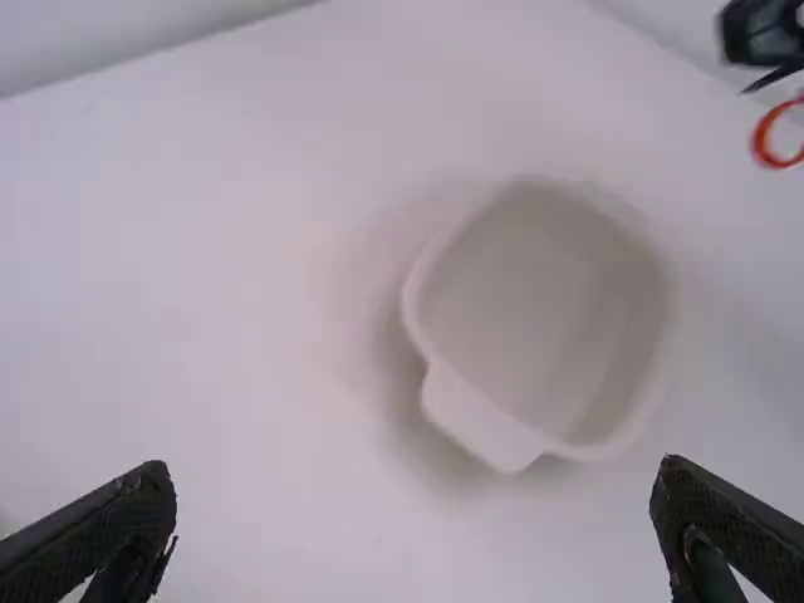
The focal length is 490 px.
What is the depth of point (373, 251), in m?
0.323
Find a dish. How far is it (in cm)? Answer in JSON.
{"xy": [540, 339], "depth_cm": 31.7}
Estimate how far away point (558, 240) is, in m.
0.359
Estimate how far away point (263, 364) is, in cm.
25.3
